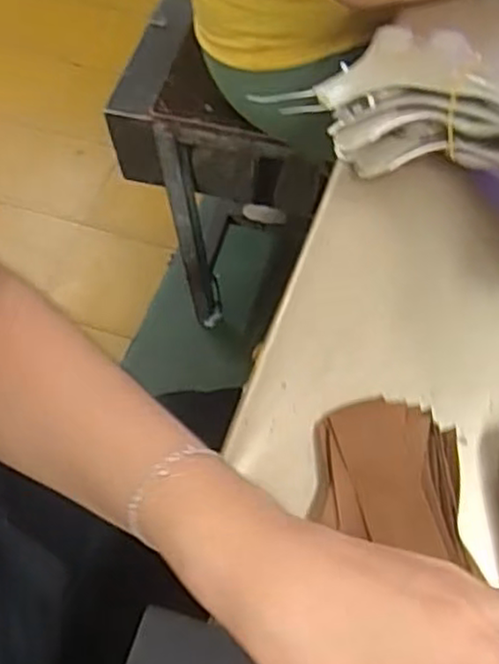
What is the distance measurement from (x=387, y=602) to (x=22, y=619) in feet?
0.880

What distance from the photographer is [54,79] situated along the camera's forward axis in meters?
1.620

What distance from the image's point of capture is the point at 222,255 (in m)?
1.244

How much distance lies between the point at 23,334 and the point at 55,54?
1479 millimetres

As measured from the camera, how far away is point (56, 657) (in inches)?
16.52

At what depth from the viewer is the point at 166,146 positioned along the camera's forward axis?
2.889 feet

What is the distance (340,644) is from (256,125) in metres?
0.661

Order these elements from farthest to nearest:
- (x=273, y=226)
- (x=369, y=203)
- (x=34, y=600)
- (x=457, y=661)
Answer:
(x=273, y=226) → (x=369, y=203) → (x=34, y=600) → (x=457, y=661)

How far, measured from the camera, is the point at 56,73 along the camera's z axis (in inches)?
63.62

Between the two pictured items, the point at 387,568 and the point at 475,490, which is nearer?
the point at 387,568

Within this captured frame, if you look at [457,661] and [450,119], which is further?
[450,119]

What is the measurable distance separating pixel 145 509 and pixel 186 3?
0.847 metres

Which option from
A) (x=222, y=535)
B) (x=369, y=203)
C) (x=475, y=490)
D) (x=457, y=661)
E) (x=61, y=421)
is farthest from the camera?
(x=369, y=203)

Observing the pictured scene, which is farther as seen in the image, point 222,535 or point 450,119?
point 450,119

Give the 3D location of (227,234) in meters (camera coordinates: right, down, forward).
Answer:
(-0.035, -0.172, 1.221)

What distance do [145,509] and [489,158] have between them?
1.021 feet

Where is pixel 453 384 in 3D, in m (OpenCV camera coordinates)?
(0.120, 0.030, 0.402)

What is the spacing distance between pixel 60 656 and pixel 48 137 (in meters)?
1.305

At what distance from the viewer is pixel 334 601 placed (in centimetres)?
23.0

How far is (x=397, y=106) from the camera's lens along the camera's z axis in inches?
17.51

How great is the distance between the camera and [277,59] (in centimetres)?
67.5

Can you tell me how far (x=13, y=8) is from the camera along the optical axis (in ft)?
5.535

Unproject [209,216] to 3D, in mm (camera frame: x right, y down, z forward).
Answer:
(-67, -203, 1214)
